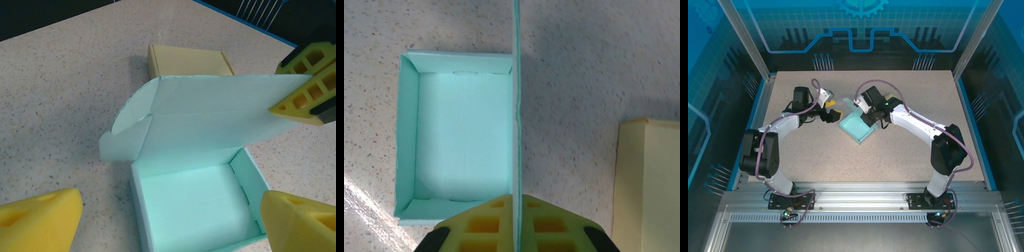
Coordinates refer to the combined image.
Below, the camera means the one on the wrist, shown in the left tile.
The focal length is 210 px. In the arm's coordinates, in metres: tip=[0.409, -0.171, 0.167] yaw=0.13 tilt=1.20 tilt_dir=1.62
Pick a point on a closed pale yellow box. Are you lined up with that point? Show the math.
Closed pale yellow box: at (186, 62)
Going straight down, the gripper lands at: (146, 248)
Offset right in the picture ≈ 0.046 m
Offset up in the picture ≈ 0.289 m
Picture right, in the arm's axes = (cos(yaw), sin(yaw)) = (cos(0.13), sin(0.13)) = (0.992, 0.130)
Picture up, in the arm's axes = (-sin(yaw), cos(yaw)) = (-0.130, 0.992)
Move = offset right * picture right + offset up * picture up = 0.046 * (0.992, 0.130) + 0.289 * (-0.130, 0.992) = (0.008, 0.293) m
Target = tip + move = (0.409, -0.171) + (0.008, 0.293) = (0.417, 0.122) m
Distance to move = sqrt(0.008^2 + 0.293^2) = 0.293 m
Lined up (within 0.02 m)? 0.293 >= 0.02, so no
